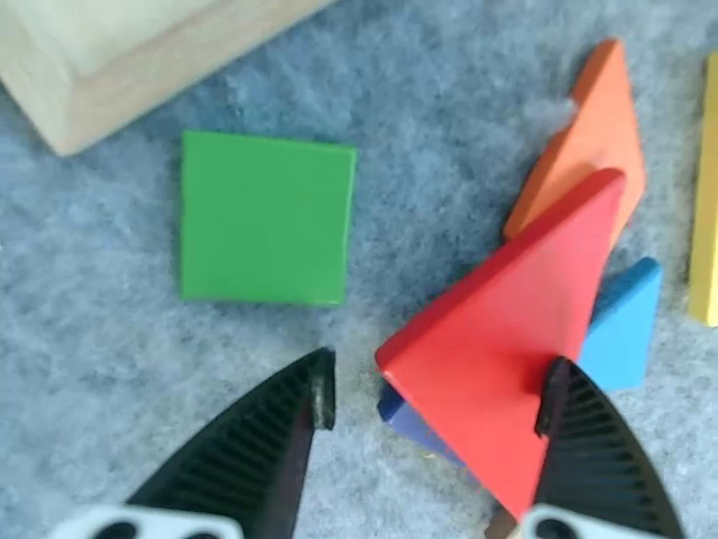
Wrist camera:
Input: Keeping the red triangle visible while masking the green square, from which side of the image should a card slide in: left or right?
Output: left
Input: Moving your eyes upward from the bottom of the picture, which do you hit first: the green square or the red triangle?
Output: the red triangle
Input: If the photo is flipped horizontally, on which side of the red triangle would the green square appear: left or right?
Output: right
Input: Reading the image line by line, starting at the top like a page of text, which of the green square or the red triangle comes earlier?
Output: the green square
